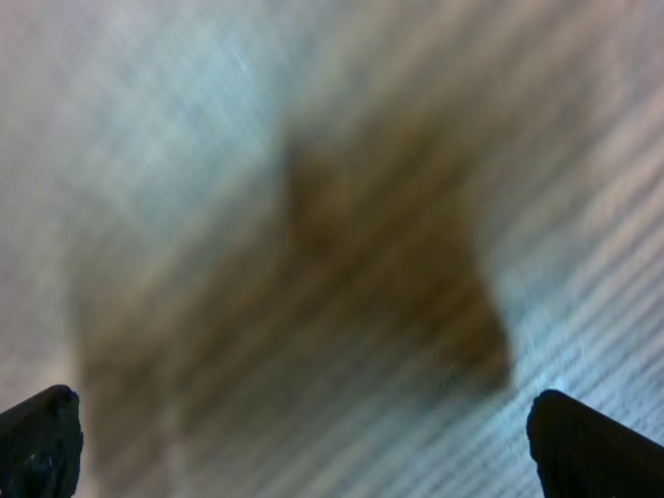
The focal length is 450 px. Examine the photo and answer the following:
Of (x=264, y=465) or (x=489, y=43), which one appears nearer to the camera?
(x=489, y=43)

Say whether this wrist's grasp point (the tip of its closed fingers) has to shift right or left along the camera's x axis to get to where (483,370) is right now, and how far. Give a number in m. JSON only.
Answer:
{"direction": "right", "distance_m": 0.039}

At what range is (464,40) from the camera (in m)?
0.088

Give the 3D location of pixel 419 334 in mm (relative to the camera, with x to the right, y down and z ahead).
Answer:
(20, 19, 102)

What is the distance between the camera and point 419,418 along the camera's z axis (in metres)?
0.108

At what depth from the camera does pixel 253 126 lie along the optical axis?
9.2 cm

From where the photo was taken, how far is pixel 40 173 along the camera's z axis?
0.094 m

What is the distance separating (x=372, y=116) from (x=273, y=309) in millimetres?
47

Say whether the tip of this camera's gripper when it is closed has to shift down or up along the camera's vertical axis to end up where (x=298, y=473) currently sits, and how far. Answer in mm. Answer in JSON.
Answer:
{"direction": "down", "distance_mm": 22}

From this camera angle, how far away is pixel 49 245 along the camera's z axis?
0.097m

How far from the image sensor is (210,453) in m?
0.110

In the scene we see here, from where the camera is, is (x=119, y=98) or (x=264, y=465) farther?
(x=264, y=465)

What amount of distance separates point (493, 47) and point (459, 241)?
0.039 metres

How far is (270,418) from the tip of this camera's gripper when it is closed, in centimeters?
1.8

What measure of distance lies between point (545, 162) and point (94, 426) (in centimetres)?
12.1

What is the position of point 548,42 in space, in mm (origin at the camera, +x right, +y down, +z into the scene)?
(42, -40, 88)

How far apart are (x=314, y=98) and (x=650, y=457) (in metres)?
0.082

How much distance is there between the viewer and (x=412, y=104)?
0.297 feet

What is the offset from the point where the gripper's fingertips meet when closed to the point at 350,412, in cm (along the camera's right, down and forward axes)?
(0.8, 0.5, 1.2)

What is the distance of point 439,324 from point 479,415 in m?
0.026

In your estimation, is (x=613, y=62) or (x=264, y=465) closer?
(x=613, y=62)

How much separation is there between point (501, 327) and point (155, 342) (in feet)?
0.260

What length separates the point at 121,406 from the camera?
10.7 centimetres

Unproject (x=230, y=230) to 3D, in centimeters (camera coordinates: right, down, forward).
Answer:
(-2.2, -0.4, 9.7)

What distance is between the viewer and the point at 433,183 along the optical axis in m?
0.094
